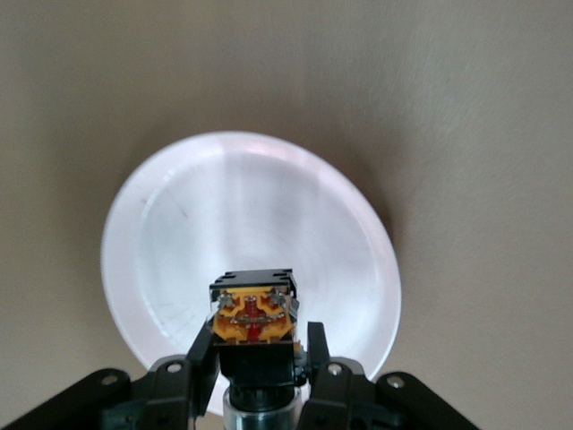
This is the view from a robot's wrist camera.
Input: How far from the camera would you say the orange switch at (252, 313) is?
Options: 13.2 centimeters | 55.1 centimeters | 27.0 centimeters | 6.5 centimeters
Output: 13.2 centimeters
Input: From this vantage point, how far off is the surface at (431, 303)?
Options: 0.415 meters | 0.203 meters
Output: 0.203 meters
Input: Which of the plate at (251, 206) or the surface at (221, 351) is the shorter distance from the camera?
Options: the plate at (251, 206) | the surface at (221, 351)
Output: the surface at (221, 351)
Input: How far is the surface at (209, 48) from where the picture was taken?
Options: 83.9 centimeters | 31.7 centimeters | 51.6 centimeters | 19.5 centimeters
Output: 19.5 centimeters
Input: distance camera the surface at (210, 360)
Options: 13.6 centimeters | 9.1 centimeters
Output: 13.6 centimeters
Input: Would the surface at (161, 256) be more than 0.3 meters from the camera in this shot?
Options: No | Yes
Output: No
